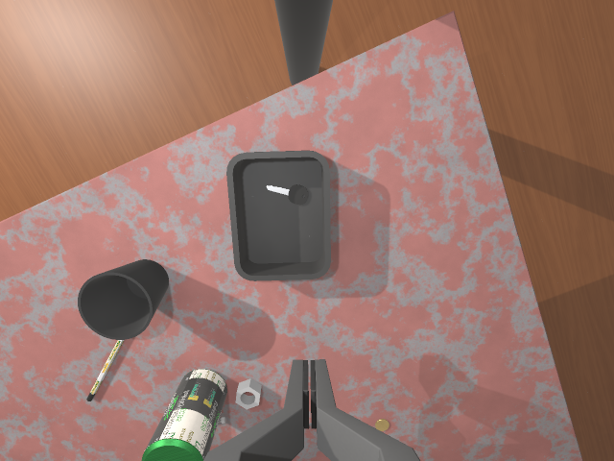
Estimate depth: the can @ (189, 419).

Somewhere near 0.376m.

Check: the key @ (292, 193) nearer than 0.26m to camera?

no

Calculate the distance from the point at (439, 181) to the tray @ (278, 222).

Just about 0.203m.

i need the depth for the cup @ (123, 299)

It's about 0.414m away.

